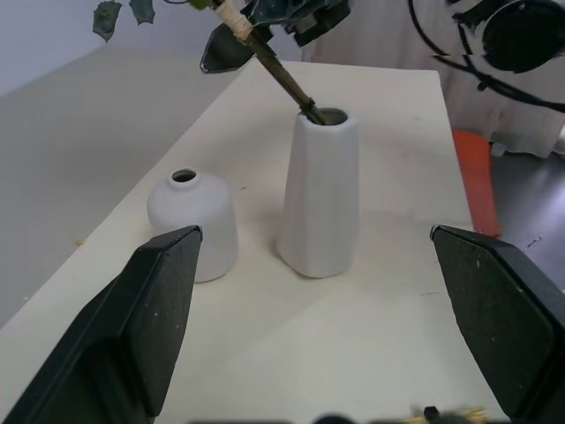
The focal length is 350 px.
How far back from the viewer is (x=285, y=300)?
0.962 feet

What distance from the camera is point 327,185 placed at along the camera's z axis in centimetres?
26.0

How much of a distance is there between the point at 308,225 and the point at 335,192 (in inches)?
1.37

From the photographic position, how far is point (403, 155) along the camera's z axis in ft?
1.497

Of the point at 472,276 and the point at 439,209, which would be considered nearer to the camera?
the point at 472,276

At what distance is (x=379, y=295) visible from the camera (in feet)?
0.969

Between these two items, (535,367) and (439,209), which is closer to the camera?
(535,367)

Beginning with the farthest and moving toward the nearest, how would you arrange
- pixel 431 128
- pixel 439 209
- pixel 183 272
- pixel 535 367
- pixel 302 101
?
pixel 431 128 → pixel 439 209 → pixel 302 101 → pixel 183 272 → pixel 535 367

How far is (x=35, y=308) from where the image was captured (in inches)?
11.37

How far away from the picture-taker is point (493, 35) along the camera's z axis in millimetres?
291

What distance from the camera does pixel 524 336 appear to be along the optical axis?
2.54 inches

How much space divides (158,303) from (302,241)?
22.3cm

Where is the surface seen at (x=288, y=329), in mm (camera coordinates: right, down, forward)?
(5, 91, 274)

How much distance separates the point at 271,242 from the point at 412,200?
0.553 feet

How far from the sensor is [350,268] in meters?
0.317

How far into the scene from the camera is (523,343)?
65 mm

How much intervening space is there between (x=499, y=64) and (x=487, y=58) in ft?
0.037

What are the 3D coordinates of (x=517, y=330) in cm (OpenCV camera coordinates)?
(4.5, 2.3, 6.6)

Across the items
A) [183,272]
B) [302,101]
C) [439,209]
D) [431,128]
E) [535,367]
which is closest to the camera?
[535,367]

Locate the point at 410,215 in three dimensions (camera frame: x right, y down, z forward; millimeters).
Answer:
(136, 1, 370)

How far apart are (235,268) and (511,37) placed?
306 millimetres

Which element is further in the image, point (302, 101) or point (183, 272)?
point (302, 101)

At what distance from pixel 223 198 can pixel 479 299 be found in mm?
226
